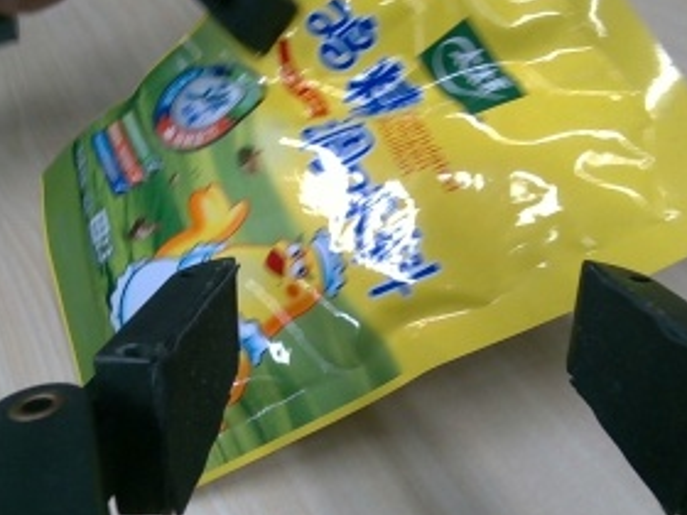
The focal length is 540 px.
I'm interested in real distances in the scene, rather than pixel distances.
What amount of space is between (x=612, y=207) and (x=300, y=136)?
9.4 cm

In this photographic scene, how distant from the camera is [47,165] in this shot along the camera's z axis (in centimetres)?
26.7

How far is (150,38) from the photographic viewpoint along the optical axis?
1.053ft

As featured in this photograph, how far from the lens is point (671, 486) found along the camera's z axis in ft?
0.233

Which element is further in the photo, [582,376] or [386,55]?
[386,55]

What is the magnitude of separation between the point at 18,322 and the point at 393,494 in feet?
0.532

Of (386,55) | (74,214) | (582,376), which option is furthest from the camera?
(74,214)

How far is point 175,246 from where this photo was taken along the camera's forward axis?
0.596ft

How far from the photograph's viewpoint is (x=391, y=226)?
0.509 ft

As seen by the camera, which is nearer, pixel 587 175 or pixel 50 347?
pixel 587 175

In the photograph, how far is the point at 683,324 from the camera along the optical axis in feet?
0.235

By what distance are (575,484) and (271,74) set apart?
0.526 ft

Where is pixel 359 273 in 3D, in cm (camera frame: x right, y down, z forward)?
(0.5, 0.5, 15.5)

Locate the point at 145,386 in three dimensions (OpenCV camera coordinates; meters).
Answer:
(-0.024, 0.016, 0.066)

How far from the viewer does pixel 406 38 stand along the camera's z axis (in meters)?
0.166

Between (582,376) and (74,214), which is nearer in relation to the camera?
(582,376)

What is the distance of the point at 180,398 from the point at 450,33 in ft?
0.453

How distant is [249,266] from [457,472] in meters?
0.091

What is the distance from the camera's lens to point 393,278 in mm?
152

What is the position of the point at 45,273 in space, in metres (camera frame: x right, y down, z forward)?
(-0.127, 0.007, 0.228)

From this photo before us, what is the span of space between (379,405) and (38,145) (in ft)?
0.734

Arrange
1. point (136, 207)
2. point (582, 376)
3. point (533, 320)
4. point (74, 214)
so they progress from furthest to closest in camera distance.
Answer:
point (74, 214) → point (136, 207) → point (533, 320) → point (582, 376)

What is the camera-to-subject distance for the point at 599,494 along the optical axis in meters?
0.156
